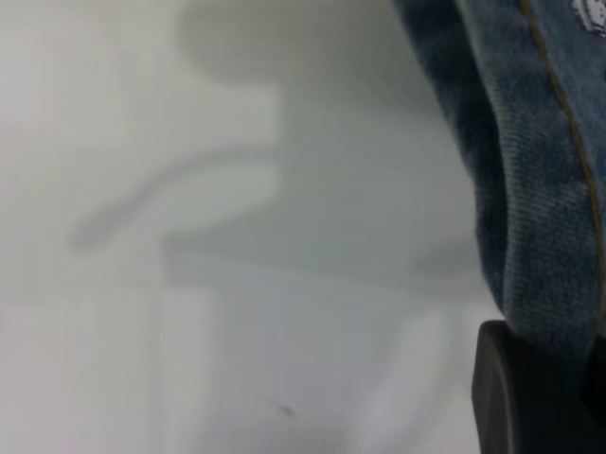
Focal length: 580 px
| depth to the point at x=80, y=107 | 17.6 cm. |
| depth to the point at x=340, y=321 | 19.4 cm. |
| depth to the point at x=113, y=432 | 19.7 cm. |
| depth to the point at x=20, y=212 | 18.1 cm. |
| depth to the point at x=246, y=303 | 19.2 cm. |
